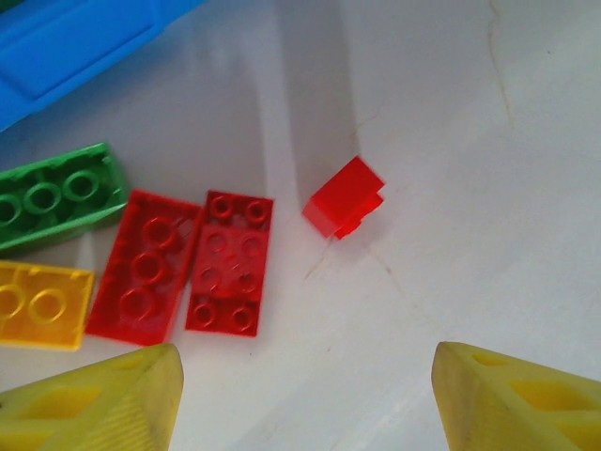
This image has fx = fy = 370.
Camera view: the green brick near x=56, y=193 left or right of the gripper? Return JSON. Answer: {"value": "left"}
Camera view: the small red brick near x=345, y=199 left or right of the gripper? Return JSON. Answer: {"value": "right"}
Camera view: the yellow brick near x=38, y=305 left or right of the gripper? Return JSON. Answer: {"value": "left"}
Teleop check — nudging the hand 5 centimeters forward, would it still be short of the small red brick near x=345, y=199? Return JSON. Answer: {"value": true}
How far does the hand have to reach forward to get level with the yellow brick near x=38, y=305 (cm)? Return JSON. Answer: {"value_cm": 5.0}
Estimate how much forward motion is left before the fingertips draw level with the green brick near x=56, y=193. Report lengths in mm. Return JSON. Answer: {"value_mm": 79}
